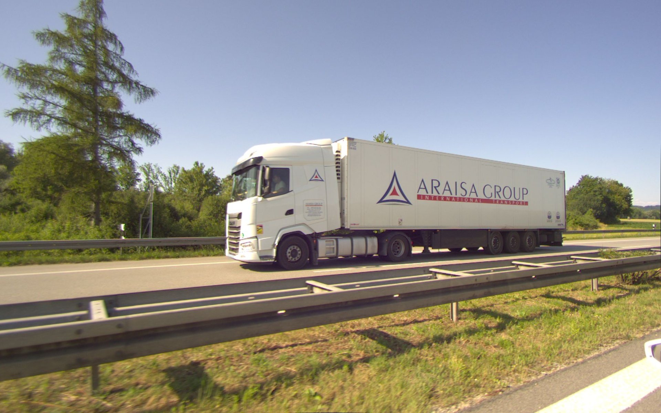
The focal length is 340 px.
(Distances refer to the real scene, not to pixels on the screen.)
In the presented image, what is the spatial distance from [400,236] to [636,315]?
24.5 feet

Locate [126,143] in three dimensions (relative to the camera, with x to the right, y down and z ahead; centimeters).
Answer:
(-1063, -324, 1744)

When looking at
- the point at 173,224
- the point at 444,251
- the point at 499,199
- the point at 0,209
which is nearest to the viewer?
the point at 499,199

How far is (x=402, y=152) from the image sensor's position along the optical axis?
479 inches

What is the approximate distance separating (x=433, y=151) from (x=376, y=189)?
10.3 ft

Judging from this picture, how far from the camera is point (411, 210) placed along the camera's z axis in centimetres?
1235

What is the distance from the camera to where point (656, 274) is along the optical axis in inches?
326

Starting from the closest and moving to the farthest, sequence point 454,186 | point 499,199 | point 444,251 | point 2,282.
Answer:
point 2,282
point 454,186
point 499,199
point 444,251

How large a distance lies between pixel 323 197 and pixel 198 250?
31.4 ft

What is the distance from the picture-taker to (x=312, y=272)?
10.1 meters

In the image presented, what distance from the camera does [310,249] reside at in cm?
1026

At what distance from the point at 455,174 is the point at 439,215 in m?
1.85

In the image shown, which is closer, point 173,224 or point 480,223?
point 480,223

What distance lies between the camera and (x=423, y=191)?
41.5ft

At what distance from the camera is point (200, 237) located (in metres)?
17.6

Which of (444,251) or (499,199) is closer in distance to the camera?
(499,199)

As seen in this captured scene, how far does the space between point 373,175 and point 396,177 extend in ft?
2.91

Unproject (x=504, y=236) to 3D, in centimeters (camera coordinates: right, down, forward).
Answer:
(772, 120, 1524)

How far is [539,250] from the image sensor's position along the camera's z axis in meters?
16.8

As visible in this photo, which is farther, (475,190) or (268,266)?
(475,190)

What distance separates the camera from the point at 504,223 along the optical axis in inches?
599

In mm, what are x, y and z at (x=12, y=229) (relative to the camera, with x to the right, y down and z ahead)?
(-14706, 906, 15555)

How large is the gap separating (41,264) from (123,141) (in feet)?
25.7
